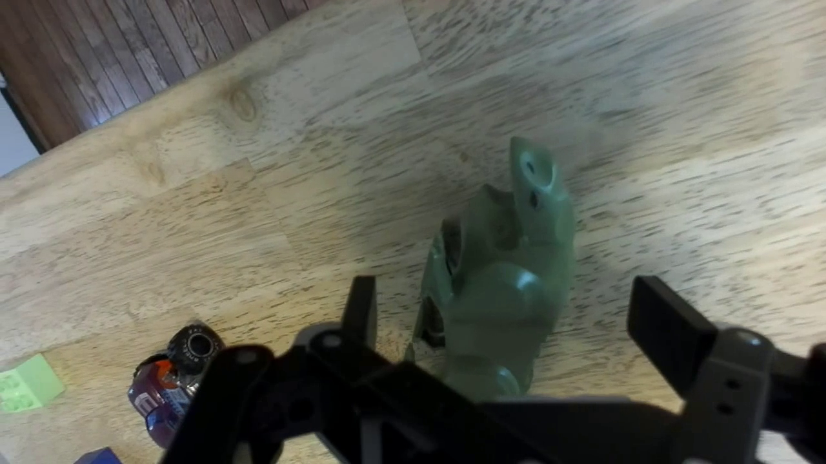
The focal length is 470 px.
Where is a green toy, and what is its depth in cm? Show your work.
Pixel: (30, 382)
Edge pixels: (17, 367), (37, 407)
Size in the image = √((37 − 17)² + (407 − 367)²) = 45 px
Actual size ≈ 3.1 cm
Depth = focal length × actual size ÷ size in the image = 470 × 3.1 ÷ 45 = 32.4 cm
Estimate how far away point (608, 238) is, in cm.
20.2
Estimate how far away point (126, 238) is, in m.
0.271
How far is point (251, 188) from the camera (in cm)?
23.8
